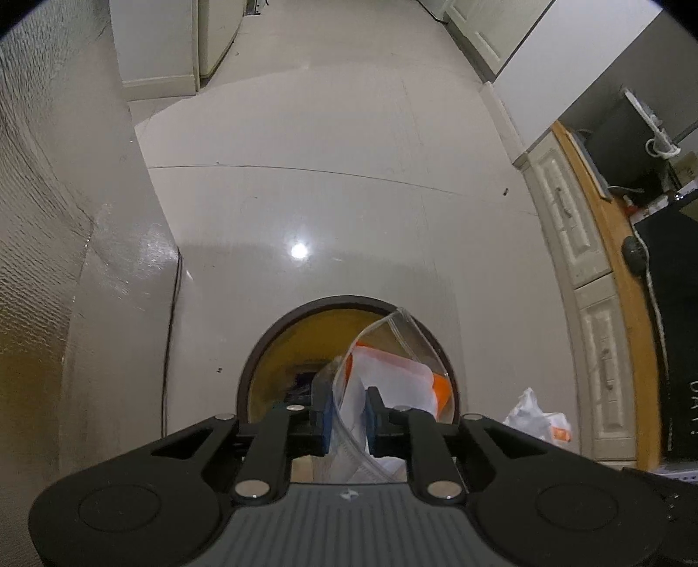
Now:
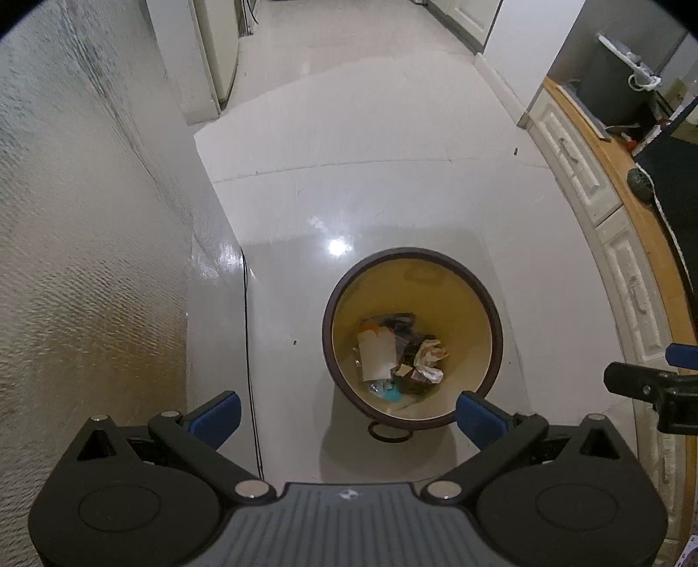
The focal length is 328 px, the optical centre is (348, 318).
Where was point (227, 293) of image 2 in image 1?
[141, 308]
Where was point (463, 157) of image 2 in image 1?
[448, 187]
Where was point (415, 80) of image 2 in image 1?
[414, 96]
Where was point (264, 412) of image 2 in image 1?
hidden
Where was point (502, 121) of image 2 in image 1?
[497, 156]
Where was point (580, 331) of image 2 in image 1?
[538, 398]
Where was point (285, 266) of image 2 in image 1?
[222, 278]
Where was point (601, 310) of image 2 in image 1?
[564, 377]
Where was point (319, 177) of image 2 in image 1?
[284, 181]
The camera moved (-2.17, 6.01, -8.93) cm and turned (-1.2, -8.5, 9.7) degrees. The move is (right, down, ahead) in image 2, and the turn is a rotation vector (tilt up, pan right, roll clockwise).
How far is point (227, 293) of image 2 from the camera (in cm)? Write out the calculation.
Same point in image 1: (141, 308)
Lens distortion: too large to triangulate
Depth by eye ≈ 48.8 cm
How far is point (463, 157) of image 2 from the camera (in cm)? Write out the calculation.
Same point in image 1: (448, 187)
Lens distortion: too large to triangulate
Depth by eye ≈ 84.9 cm
